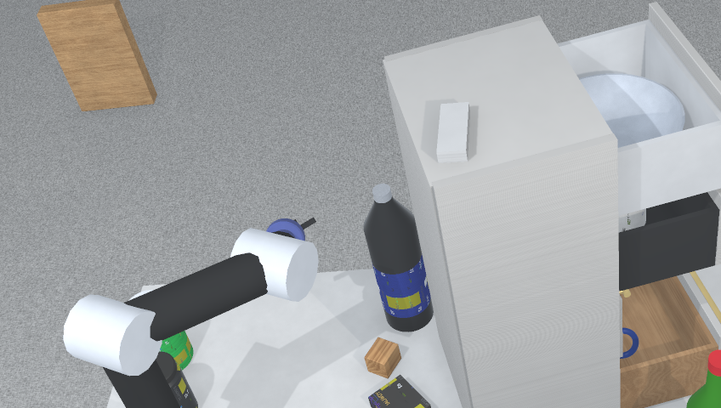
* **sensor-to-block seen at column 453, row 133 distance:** 4.0 ft.
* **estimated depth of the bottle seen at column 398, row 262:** 5.5 ft.
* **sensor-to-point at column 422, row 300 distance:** 5.8 ft.
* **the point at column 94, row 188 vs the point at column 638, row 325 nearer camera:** The point at column 638, row 325.
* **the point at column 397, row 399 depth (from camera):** 5.5 ft.
